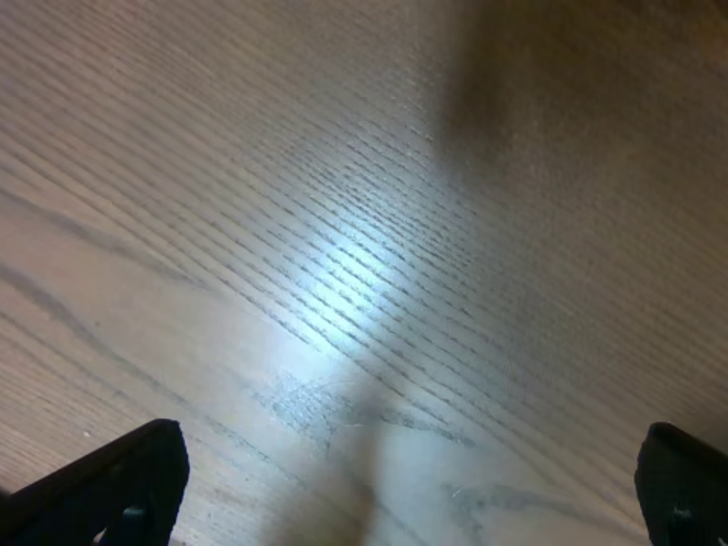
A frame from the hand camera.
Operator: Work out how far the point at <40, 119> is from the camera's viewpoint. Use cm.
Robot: The depth is 22.0 cm.
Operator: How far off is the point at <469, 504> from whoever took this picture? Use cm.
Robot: Maybe 24.1 cm.
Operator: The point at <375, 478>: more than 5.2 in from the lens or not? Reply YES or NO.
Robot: YES.
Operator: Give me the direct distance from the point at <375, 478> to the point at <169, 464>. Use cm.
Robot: 17.4 cm or so.
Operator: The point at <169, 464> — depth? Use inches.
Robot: Its depth is about 3.7 in.
